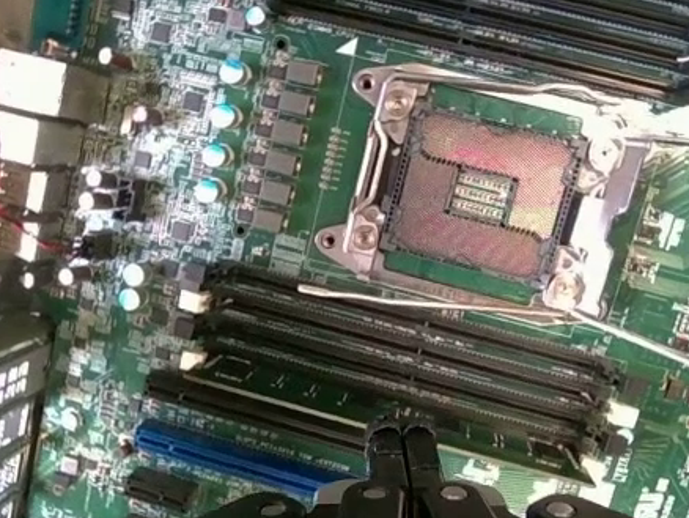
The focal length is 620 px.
What's the distance between the motherboard located at (167, 117) and the processor socket located at (475, 188)?
About 11.2 centimeters apart.

Please give distance of pixel (548, 43) from pixel (87, 388).
It's about 21.0 centimeters.

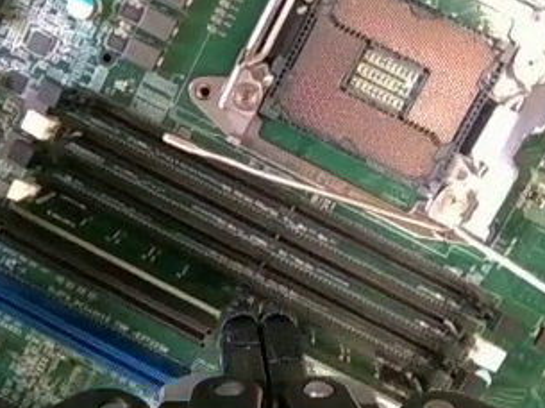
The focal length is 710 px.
What's the distance between the processor socket located at (377, 81) and pixel (218, 405)?
About 13.1 centimeters apart.

Please give distance of pixel (494, 278) from pixel (374, 61).
It's about 7.7 centimeters.

